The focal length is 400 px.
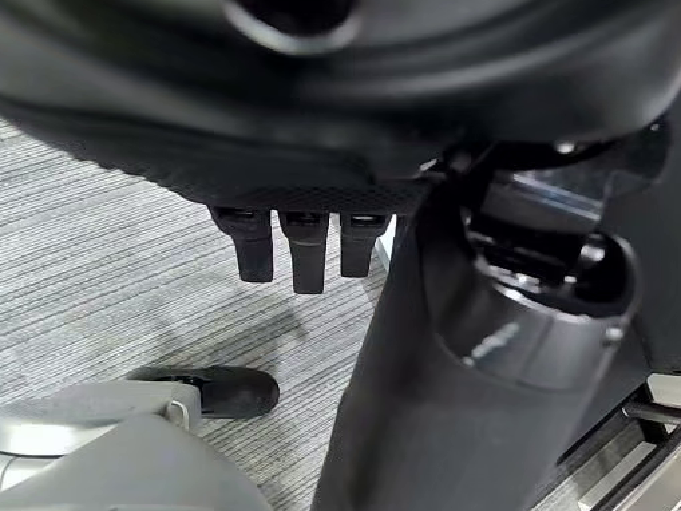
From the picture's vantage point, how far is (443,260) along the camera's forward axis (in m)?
0.061

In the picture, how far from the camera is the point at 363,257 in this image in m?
0.210

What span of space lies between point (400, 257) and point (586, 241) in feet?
0.095

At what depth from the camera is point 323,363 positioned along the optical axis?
1.995 feet

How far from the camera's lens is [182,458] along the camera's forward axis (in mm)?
184

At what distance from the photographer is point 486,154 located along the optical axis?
0.057 metres

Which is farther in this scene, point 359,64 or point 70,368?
point 70,368

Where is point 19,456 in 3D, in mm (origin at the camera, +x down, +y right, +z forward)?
(129, -206, 262)

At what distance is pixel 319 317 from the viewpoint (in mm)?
615

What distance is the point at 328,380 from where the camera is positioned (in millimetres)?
607

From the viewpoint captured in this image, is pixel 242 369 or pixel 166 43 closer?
pixel 166 43

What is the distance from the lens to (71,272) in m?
0.545

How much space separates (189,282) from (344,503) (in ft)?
1.757

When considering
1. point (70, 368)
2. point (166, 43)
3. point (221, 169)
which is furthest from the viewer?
point (70, 368)

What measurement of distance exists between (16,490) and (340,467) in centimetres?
14.8

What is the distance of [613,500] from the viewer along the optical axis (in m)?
0.525

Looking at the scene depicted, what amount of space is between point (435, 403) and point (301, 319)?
1.816 feet

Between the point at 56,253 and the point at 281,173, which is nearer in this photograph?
the point at 281,173

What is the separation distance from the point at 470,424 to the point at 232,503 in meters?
0.125

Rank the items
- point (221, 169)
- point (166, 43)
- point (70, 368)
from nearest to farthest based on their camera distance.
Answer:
point (166, 43) < point (221, 169) < point (70, 368)

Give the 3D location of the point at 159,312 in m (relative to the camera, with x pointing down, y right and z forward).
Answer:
(0.078, -0.245, 0.562)

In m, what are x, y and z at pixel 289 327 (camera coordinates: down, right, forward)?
(0.107, -0.075, 0.602)

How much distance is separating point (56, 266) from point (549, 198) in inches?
24.66
